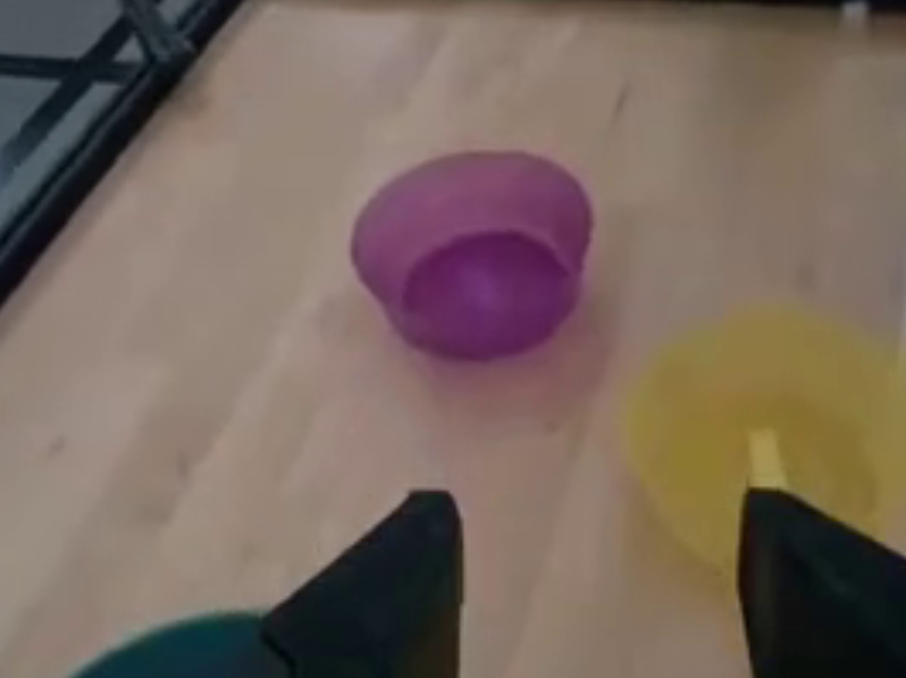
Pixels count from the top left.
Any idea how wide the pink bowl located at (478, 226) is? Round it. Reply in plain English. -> Around 0.11 metres across.
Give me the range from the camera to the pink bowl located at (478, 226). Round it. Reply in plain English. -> Around 0.57 metres.
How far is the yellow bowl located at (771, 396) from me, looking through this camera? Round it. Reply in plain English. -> Somewhere near 0.50 metres.
